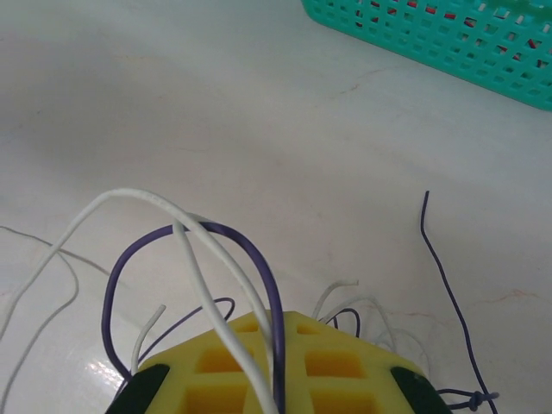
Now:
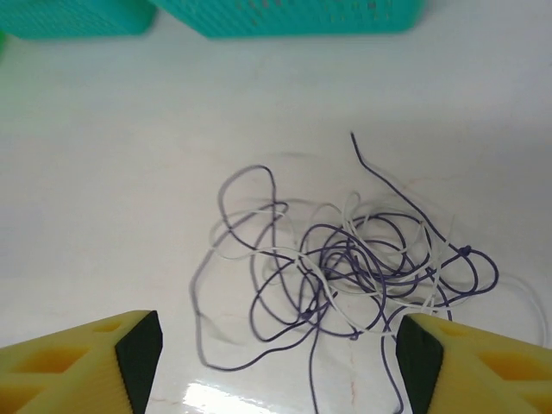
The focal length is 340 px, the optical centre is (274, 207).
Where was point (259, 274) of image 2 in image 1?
hidden
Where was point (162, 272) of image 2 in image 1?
[163, 287]
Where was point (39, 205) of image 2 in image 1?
[13, 133]
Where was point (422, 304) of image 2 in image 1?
out of view
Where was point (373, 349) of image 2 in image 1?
out of view
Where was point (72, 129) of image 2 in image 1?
[92, 54]
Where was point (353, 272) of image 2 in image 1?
hidden
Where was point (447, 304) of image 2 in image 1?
out of view
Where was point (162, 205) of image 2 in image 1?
[188, 200]
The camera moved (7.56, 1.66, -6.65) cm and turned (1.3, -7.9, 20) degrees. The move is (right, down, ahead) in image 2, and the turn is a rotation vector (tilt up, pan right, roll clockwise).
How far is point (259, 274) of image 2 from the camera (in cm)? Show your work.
Match in image 1: hidden, so can't triangulate
Estimated depth ≈ 25.7 cm
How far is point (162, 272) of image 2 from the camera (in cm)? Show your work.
Match in image 1: (163, 287)
Lens distortion: small
Without the rotation = (163, 287) rotated by (-1.3, 7.9, -20) degrees = (246, 317)
Shift in x = 246 - 162 = 84 px
Pixels from centre = 246 - 274 = -28 px
Depth = (focal length * move right - pixels from centre * move ahead) / shift = (340 * 7.56 - (-28) * (-6.65)) / 84 = (2570.4 - 186.2) / 84 = 2384.2 / 84 = 28.4 cm
